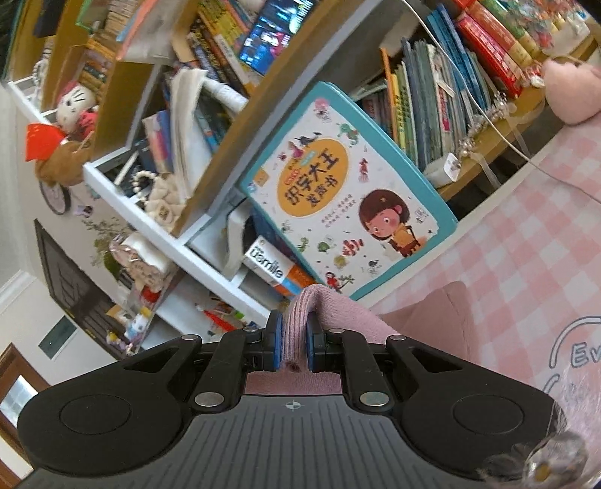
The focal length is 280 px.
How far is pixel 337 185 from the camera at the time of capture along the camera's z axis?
40.3 centimetres

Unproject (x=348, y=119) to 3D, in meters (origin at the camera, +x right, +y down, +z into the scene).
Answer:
(0.081, -0.183, 0.357)

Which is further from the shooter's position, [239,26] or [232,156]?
[232,156]

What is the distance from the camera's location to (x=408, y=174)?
1.126 feet

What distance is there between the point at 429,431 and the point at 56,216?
1801 mm

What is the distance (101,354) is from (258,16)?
112.38 inches

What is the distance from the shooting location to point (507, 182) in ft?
0.910

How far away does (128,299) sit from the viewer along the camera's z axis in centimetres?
133.5

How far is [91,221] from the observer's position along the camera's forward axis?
0.780m

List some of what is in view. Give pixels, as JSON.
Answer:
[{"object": "pink plush", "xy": [571, 90]}]

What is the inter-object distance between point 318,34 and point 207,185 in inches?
12.25

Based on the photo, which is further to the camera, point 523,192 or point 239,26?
point 239,26

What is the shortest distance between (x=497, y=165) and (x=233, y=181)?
0.490 metres

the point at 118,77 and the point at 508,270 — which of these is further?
the point at 118,77

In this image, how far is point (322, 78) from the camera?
0.461 metres

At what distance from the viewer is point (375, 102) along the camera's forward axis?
1.214 feet

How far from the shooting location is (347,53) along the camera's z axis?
0.426 metres

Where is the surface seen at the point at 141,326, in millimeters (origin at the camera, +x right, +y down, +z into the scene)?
(-592, 300, 977)
